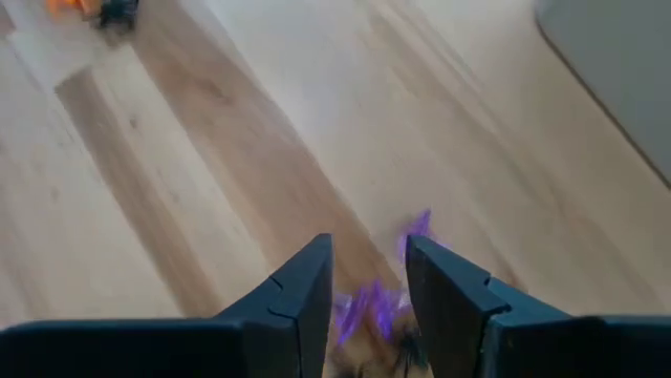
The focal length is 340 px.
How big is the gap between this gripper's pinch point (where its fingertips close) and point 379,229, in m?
0.05

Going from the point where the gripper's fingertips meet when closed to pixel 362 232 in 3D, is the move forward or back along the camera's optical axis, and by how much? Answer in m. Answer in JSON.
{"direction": "forward", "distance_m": 0.045}

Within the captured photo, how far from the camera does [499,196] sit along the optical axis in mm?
155

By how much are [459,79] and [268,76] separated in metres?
0.09

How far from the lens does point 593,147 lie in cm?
15.8

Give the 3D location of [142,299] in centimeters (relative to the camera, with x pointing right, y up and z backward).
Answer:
(-9.0, -4.9, -15.2)

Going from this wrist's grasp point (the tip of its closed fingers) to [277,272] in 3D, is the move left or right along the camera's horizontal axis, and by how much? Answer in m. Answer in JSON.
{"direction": "left", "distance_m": 0.025}

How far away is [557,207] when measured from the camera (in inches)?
6.06

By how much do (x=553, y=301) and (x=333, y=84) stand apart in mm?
140

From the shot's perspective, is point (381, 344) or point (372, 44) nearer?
point (381, 344)

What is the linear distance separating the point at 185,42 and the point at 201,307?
13.0 centimetres

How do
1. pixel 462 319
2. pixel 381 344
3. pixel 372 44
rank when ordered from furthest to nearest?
pixel 372 44 → pixel 381 344 → pixel 462 319

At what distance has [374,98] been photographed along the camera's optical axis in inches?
6.48

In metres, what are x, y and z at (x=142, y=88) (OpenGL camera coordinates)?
(-0.099, 0.050, -0.169)

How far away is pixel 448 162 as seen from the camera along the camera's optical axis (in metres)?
0.16

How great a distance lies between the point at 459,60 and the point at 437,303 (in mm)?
130

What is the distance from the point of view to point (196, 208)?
15.8 centimetres

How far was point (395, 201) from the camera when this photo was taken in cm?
15.6

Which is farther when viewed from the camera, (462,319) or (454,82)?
(454,82)

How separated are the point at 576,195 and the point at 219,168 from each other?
0.543ft

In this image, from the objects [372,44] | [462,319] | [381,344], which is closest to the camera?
[462,319]

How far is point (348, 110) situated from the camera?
6.45 inches

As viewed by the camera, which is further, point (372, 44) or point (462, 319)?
point (372, 44)

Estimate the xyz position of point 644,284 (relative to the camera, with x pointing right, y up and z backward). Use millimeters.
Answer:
(132, -41, -148)

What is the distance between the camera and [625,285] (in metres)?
0.15

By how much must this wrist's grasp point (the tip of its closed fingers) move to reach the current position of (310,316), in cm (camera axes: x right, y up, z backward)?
(-1.6, -0.6, 4.3)

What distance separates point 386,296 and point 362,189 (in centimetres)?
4.9
